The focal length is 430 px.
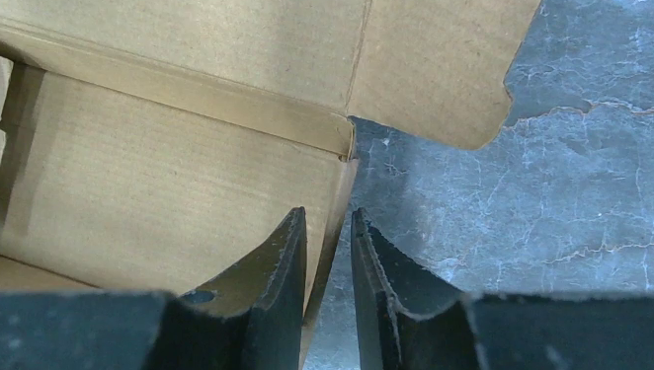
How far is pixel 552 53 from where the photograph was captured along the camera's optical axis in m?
0.17

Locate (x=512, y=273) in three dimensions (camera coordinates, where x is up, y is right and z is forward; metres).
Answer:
(-0.037, 0.077, 0.177)

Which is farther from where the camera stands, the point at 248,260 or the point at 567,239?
the point at 567,239

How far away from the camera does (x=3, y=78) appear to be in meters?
0.18

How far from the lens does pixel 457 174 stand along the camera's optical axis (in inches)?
6.97

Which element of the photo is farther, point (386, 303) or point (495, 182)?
point (495, 182)

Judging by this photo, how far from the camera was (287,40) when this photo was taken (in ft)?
0.42

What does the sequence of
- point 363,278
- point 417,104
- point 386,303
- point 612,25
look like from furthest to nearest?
point 612,25 → point 417,104 → point 363,278 → point 386,303

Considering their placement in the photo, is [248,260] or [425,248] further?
[425,248]

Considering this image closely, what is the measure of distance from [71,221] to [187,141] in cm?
6.5

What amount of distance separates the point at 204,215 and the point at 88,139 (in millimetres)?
63

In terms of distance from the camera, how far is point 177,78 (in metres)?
0.14

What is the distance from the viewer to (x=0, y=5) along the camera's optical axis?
0.14 m

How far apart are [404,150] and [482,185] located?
0.115 feet

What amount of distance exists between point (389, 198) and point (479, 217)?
0.04 m

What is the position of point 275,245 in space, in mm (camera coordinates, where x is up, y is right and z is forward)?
(-15, -13, 108)

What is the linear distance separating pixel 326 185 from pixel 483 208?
0.07 meters

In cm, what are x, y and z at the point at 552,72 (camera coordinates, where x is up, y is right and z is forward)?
(4.6, 9.2, 17.0)

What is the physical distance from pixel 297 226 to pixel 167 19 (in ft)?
0.25

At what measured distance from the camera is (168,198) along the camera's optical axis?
18.9 centimetres

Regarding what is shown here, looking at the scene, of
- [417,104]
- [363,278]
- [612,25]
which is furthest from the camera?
[612,25]

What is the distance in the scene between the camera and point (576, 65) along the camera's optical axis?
169 mm

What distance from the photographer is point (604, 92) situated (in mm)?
169
